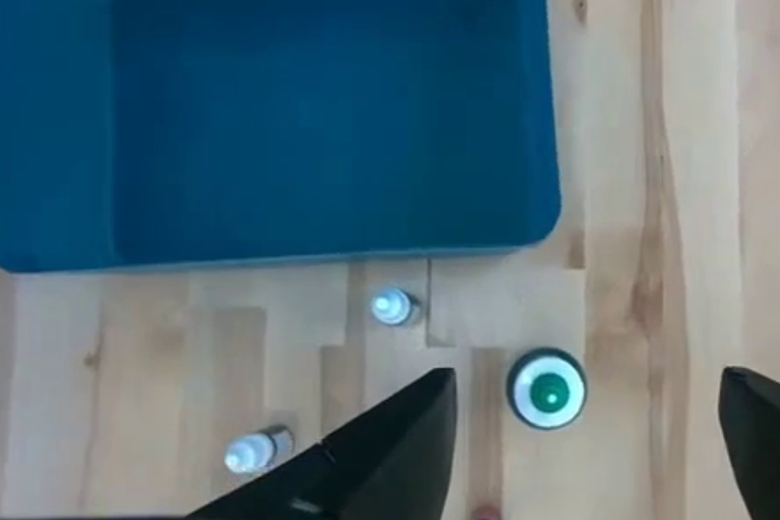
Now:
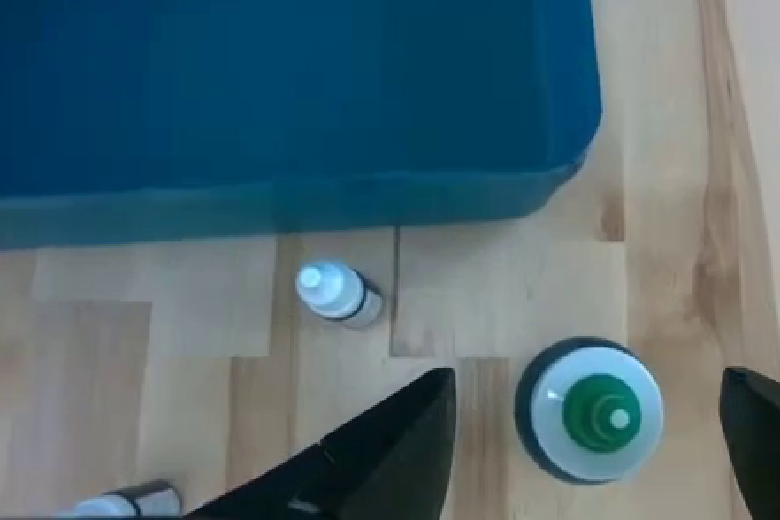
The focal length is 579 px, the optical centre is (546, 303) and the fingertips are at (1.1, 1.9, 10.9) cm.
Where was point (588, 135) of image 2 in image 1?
[553, 223]
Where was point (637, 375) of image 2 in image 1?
[570, 375]
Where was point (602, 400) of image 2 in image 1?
[548, 388]
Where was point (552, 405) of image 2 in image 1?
[525, 387]
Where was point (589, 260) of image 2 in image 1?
[560, 282]
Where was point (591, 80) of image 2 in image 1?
[555, 184]
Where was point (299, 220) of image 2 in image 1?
[368, 259]
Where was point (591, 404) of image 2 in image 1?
[543, 389]
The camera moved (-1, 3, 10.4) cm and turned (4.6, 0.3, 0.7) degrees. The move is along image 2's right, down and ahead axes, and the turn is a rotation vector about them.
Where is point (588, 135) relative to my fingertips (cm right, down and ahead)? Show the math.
Match in image 1: (553, 223)
Lens distortion: small
Corrected for the turn = (553, 223) rotated by (-4.6, -0.3, -0.7) degrees = (549, 270)
Shift in y = 270 - 135 = 135 px
Pixels from centre = 270 - 303 = -33 px
Depth = (focal length × move down - pixels from centre × move ahead) / shift = (579 × 3 - (-33) × 10.4) / 135 = (1737 - (-343.2)) / 135 = 2080.2 / 135 = 15.4 cm
Right of the camera = (x - centre x) × depth / focal length = (588 - 546) × 15.4 / 579 = 1.1 cm
Down from the camera = (y - centre y) × depth / focal length = (135 - 303) × 15.4 / 579 = -4.5 cm
From the fingertips = (right, down, depth) - fingertips = (1.1, -4.5, 15.4) - (1.1, 1.9, 10.9) = (0.0, -6.4, 4.5) cm
Between the fingers? no
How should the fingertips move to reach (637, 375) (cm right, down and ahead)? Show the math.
Match in image 1: (570, 375)
Lens distortion: small
Corrected for the turn = (570, 375) rotated by (-4.6, -0.3, -0.7) degrees = (568, 422)
Shift in x = 568 - 637 = -69 px
Pixels from centre = 568 - 546 = 22 px
Depth = (focal length × move right - pixels from centre × move ahead) / shift = (579 × (-1) - 22 × 10.4) / (-69) = (-579 - 228.8) / (-69) = -807.8 / (-69) = 11.7 cm
Right of the camera = (x - centre x) × depth / focal length = (637 - 546) × 11.7 / 579 = 1.8 cm
Down from the camera = (y - centre y) × depth / focal length = (375 - 303) × 11.7 / 579 = 1.5 cm
From the fingertips = (right, down, depth) - fingertips = (1.8, 1.5, 11.7) - (1.1, 1.9, 10.9) = (0.7, -0.4, 0.8) cm
Between the fingers? maybe
